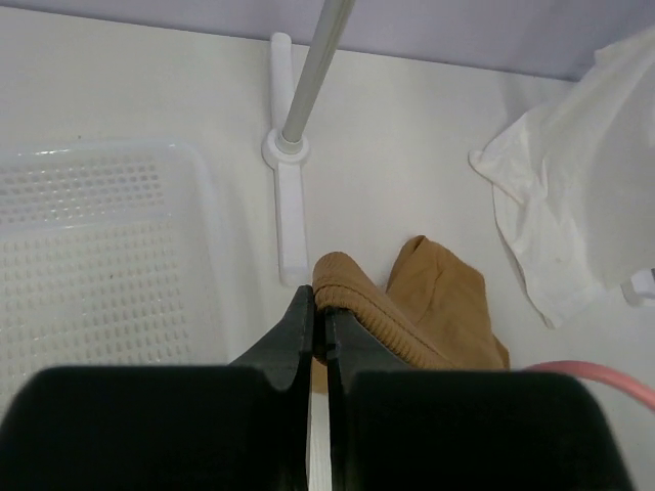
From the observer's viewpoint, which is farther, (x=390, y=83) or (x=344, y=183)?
(x=390, y=83)

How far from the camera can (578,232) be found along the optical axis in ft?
1.984

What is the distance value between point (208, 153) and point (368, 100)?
257mm

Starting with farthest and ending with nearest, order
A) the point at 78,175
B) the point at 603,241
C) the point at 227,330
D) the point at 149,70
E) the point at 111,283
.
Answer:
the point at 603,241, the point at 149,70, the point at 111,283, the point at 78,175, the point at 227,330

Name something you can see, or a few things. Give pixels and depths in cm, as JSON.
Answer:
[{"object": "white basket", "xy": [92, 256], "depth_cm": 43.1}]

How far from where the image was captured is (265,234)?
0.493 m

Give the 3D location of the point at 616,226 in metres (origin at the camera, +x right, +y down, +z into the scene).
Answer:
(0.398, -0.031, 0.546)

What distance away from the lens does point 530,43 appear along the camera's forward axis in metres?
0.645

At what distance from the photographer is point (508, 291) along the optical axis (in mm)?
554

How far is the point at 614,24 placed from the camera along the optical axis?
62.4 centimetres

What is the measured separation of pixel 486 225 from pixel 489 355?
19.7 centimetres

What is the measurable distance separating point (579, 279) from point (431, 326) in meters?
0.286

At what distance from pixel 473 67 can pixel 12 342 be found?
75.6 centimetres

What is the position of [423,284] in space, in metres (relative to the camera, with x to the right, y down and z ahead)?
(0.117, 0.044, 0.496)

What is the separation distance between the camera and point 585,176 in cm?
56.7

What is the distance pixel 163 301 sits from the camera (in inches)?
17.10

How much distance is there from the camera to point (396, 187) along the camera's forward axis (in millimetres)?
564

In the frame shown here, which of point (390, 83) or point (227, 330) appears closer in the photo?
point (227, 330)
